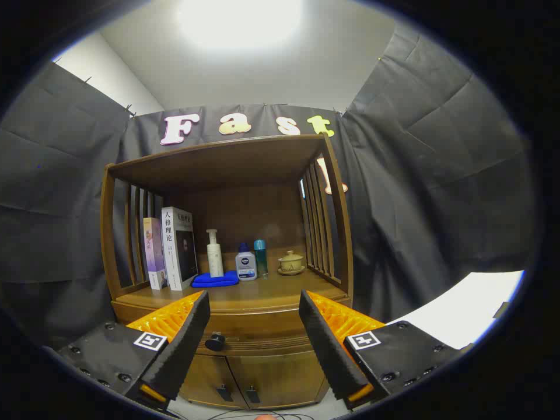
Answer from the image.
Query: I'd like to know the distance between the slim teal bottle near x=261, y=256 and the table near x=254, y=295.
Result: I get 7.1 inches.
Query: Could you estimate how far the table near x=254, y=295 is from the camera?
Result: Roughly 15.7 inches from the viewpoint.
Query: Give the depth of the saucer near x=291, y=273 relative to the camera.
Result: I'd estimate 21.9 inches.
